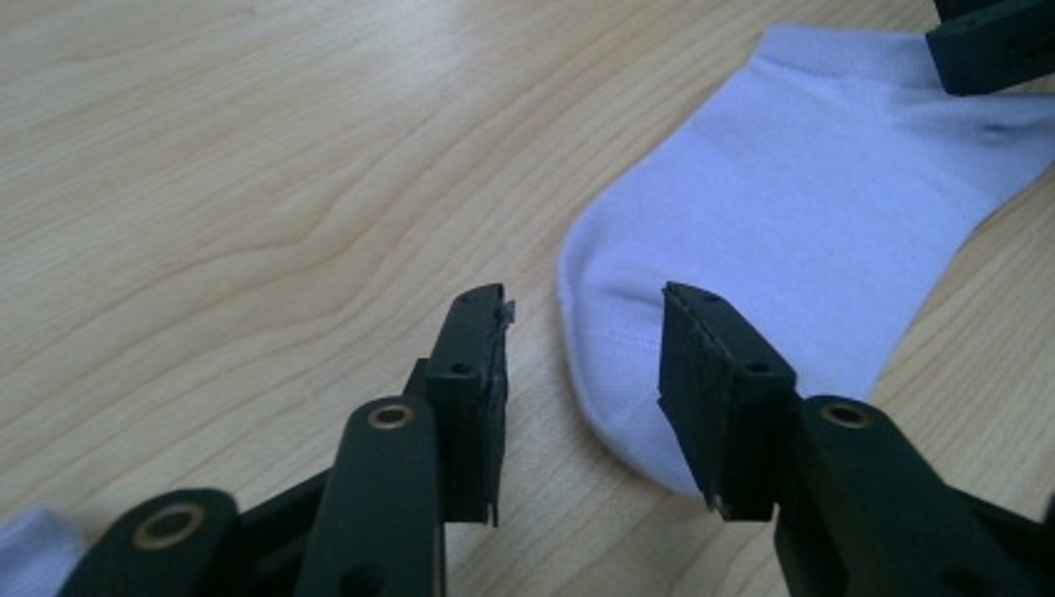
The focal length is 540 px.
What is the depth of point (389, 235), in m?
0.147
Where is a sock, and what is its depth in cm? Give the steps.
Location: (804, 205)
Endpoints: (667, 143), (903, 329)
Span in the image = √((903 − 667)² + (329 − 143)²) = 300 px
Actual span ≈ 8.1 cm
Distance from the camera = focal length × actual span ÷ span in the image = 540 × 8.1 ÷ 300 = 14.6 cm
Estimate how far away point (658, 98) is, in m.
0.175
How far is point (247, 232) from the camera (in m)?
0.146
